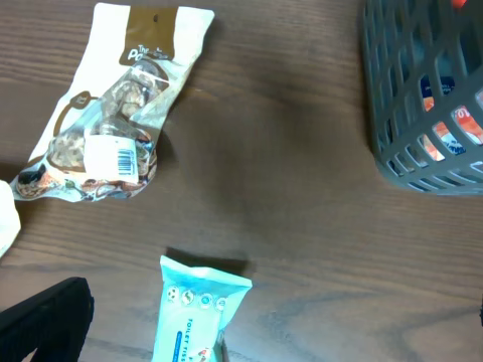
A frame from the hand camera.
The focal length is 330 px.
- The gripper must shift which way to line up with the teal wipes pkt at pixel 198,317, left or right?
- Pretty sure it's left.
- Sideways adjustment for the brown-topped nut pouch at pixel 118,111? Measure in centimetres.
- Looks like 11.9cm left.
- Find the gripper-frame vertical offset from the pointing axis to the teal wipes pkt at pixel 198,317. Measure in centimetres.
- It's 14.3cm down.
- With 41cm more along my pointing direction, would I still be short of the brown-topped nut pouch at pixel 118,111? Yes or no?
- no
- Would the teal wipes pkt at pixel 198,317 remain out ahead of the end effector after it moves 9cm forward? Yes or no?
- yes
